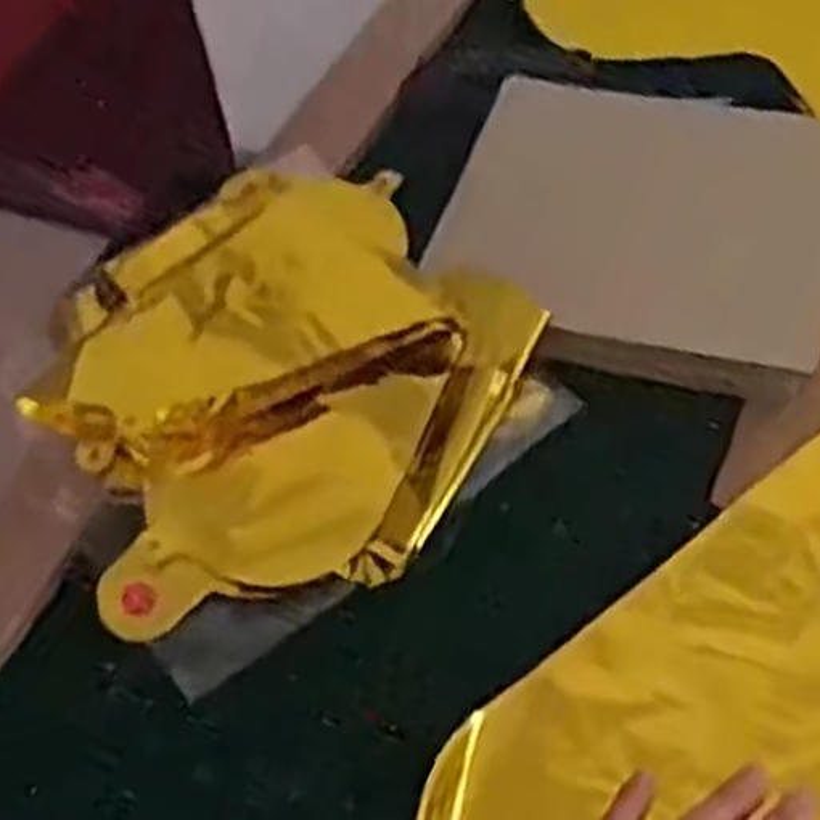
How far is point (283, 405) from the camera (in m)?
0.574
